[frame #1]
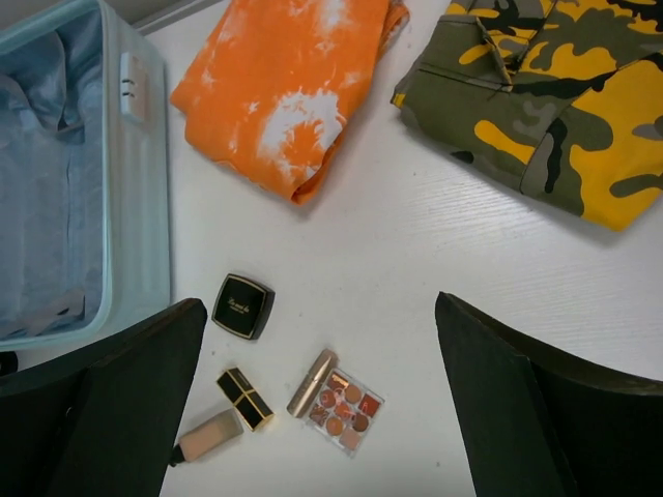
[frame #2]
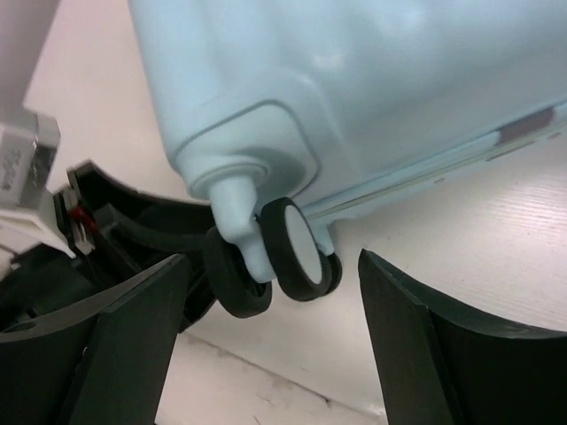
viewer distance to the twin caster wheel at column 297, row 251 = 17.4 cm
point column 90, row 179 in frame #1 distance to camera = 61.1 cm
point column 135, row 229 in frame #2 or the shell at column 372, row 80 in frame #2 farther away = point column 135, row 229 in frame #2
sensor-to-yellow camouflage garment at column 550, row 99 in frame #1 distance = 37.0 cm
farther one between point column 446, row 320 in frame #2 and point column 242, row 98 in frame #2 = point column 242, row 98 in frame #2
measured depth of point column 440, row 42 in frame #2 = 14.5 cm
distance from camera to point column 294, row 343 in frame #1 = 47.2 cm
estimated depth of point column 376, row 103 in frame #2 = 16.1 cm
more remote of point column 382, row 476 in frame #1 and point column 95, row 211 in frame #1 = point column 95, row 211 in frame #1
